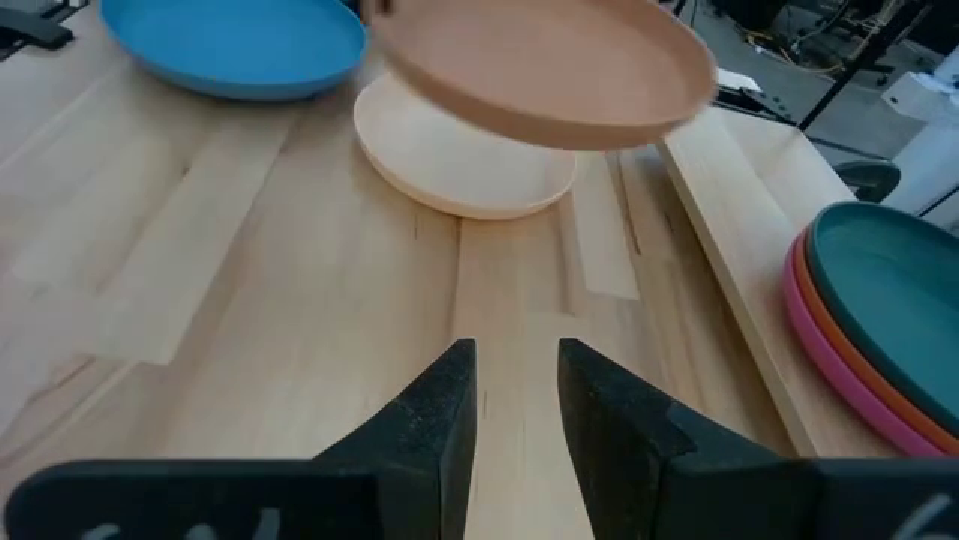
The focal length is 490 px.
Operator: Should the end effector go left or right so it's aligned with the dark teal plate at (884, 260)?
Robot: right
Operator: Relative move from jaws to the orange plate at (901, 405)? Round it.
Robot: 20cm to the right, then 9cm down, then 10cm forward
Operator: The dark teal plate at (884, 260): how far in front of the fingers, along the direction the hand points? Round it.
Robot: about 22cm
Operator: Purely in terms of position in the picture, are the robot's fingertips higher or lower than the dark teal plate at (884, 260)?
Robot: lower
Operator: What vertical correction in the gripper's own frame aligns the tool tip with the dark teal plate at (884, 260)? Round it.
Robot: 5cm down
